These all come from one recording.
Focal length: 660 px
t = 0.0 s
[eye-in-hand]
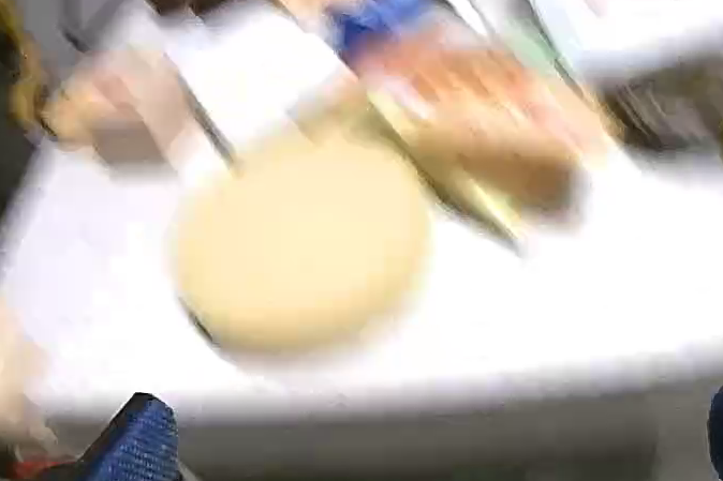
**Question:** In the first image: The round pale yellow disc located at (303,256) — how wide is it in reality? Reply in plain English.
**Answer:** About 87mm across.

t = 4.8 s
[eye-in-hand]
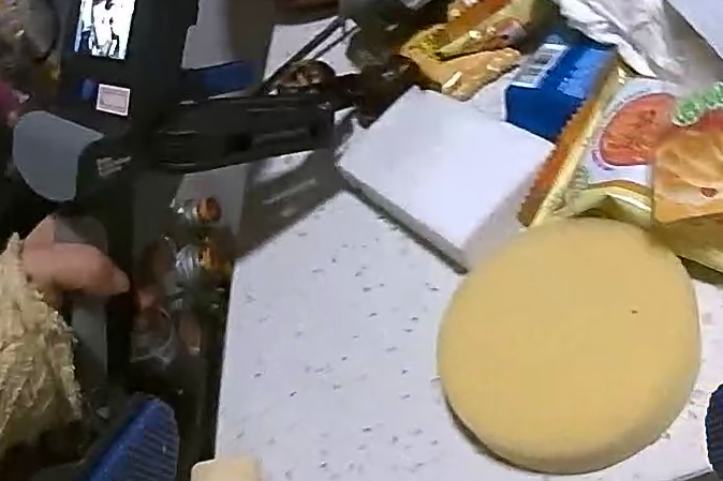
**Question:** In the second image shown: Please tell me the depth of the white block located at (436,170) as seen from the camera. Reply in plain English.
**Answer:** About 280mm from the camera.

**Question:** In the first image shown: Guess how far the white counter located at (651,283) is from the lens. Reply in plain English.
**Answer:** Depth: 200mm.

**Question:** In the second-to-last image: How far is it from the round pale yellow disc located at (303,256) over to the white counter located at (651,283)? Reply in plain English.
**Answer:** Roughly 109mm in a straight line.

